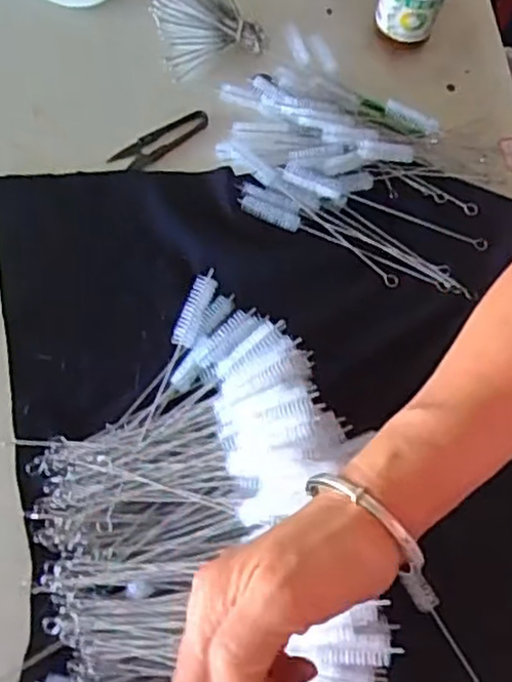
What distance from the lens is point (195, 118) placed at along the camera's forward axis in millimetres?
650

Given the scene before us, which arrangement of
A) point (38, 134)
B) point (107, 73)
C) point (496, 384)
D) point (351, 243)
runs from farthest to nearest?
point (38, 134) > point (107, 73) > point (351, 243) > point (496, 384)

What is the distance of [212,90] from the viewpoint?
67.1 centimetres

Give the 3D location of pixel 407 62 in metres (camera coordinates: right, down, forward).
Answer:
(0.151, -0.278, 0.690)

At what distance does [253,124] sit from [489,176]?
0.222 m

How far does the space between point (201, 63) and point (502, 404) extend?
1.626 feet

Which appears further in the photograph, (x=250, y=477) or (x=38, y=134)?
(x=38, y=134)

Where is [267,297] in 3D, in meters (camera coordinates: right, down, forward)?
(0.010, -0.037, 0.603)

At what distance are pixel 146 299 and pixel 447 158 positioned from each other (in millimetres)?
302

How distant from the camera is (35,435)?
0.547 m

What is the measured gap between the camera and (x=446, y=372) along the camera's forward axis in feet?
1.062

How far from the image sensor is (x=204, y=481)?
0.478 metres

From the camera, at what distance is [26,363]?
57.3 cm

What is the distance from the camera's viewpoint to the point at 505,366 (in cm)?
30.9

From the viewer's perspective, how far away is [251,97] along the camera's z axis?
0.659m

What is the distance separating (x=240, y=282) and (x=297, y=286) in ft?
0.158

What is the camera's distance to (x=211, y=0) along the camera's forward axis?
67.3cm

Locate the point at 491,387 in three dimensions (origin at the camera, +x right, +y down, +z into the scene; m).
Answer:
(0.102, 0.019, 0.309)

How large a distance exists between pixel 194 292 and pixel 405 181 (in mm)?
237

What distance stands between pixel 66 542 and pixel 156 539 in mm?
63

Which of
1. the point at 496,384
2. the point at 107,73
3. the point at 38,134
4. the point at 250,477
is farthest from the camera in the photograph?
the point at 38,134

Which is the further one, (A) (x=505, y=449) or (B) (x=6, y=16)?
(B) (x=6, y=16)
